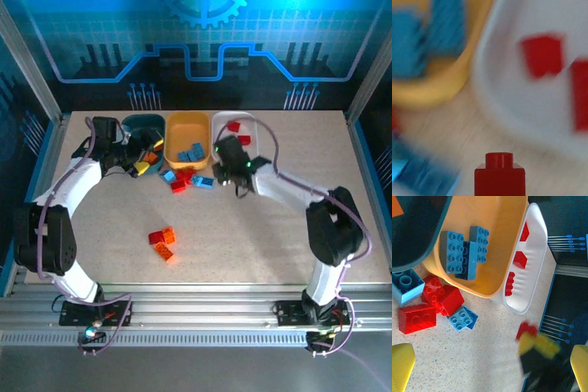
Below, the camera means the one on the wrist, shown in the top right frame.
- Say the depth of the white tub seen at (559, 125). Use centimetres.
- Its depth is about 21.6 cm.
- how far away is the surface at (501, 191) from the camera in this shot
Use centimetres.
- Roughly 7.3 cm.
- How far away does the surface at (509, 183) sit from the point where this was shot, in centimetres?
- Approximately 7.3 cm.
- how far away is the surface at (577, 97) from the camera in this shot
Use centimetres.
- Somewhere near 20.8 cm.
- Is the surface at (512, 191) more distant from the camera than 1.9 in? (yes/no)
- yes
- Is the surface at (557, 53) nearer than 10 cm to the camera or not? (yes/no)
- no
